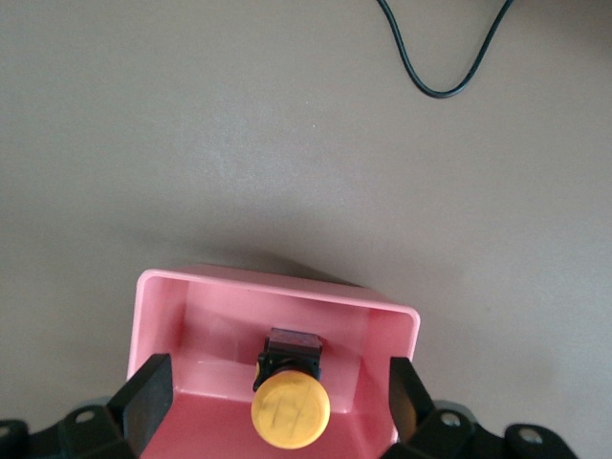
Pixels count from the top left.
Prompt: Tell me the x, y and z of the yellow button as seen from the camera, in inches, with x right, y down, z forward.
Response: (-0.4, 3.4, 7.1)

